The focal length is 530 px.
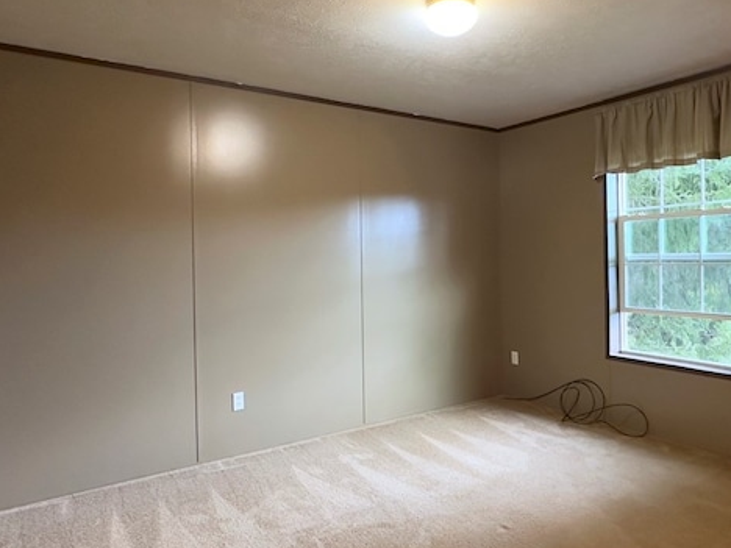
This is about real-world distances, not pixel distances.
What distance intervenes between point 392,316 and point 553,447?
4.92 ft

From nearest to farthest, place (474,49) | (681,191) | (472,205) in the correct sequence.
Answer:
(474,49) < (681,191) < (472,205)

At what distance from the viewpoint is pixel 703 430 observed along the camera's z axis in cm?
338

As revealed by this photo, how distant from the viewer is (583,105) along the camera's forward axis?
13.1 ft

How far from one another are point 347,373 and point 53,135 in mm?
2404

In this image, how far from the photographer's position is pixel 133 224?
3.21 metres

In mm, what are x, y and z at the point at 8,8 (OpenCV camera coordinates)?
(-1605, -1201, 2464)

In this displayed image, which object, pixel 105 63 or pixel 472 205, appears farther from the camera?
pixel 472 205

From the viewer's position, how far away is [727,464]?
3.14 m

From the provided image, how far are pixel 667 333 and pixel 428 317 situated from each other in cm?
178

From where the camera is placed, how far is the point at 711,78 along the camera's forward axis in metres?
3.20

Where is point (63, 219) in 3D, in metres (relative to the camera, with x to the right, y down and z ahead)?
(-1.65, -0.30, 3.02)

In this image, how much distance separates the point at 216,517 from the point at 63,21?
2.53 m

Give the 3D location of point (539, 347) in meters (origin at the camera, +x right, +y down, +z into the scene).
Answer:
(1.49, 0.62, 4.49)

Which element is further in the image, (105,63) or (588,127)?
(588,127)

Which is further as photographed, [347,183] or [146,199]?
[347,183]

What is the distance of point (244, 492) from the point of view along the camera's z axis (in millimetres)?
3040

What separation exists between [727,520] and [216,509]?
2.52 meters

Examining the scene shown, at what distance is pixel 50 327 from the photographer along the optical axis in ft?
9.85

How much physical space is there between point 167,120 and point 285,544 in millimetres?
2460

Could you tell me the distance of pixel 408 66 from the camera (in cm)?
317

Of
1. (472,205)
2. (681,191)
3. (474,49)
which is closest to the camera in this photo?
(474,49)

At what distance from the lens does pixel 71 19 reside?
257 cm
